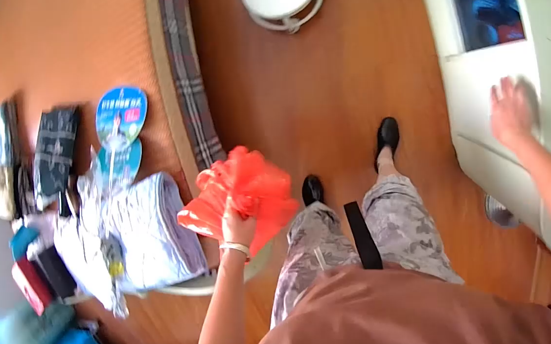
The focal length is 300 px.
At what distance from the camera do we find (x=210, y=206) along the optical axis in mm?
637

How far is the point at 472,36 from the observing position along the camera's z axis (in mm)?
751

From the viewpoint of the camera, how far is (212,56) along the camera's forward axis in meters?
1.324

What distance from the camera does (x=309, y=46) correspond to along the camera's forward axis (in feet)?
3.700

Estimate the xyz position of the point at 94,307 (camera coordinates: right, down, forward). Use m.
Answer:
(-1.563, 1.058, 1.956)

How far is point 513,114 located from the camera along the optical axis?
15.88 inches

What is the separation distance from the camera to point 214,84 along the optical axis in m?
1.369

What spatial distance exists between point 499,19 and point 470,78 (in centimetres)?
25.3

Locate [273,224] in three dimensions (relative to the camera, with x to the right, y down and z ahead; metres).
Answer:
(-0.006, 0.110, 0.624)

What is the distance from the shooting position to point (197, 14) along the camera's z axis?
1.310 metres

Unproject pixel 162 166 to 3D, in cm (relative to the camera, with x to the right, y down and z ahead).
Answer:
(-34.2, -1.7, 85.5)

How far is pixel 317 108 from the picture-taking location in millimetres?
1178

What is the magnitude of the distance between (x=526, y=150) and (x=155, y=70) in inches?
36.62

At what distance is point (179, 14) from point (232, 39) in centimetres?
33.8

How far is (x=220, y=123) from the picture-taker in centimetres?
140.8

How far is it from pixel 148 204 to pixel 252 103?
2.250ft
